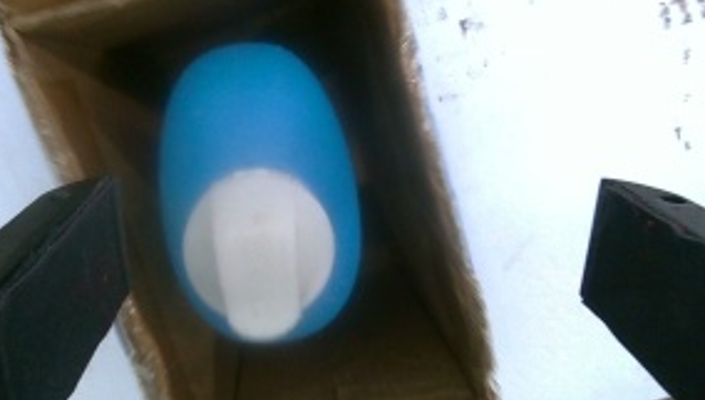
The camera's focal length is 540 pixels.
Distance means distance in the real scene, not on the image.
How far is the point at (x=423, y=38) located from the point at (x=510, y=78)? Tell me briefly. 57 mm
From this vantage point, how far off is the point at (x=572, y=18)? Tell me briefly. Somewhere near 320 mm.
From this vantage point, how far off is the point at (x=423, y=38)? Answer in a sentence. I'd estimate 309 mm.
